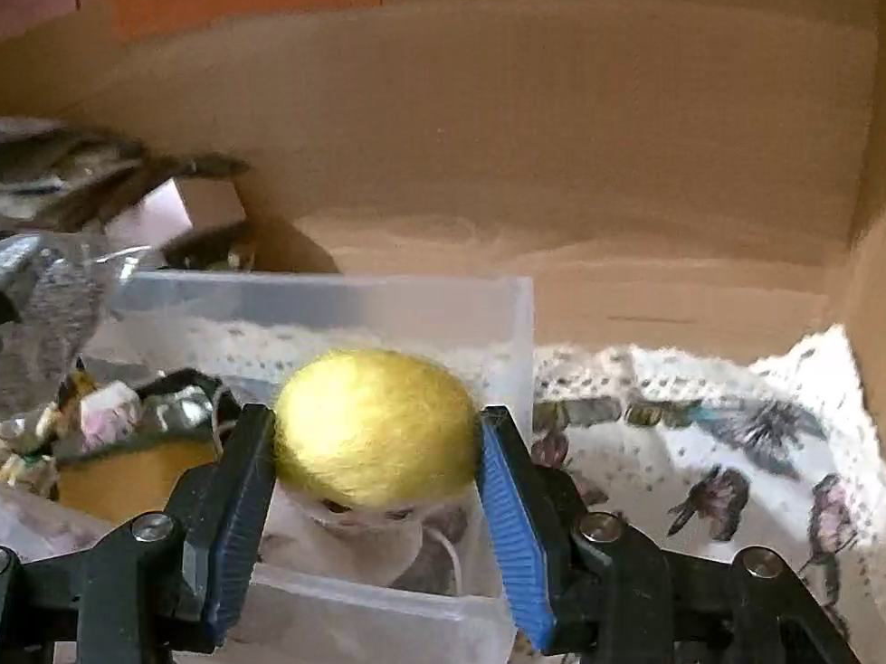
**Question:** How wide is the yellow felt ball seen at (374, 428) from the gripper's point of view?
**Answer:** 4.1 cm

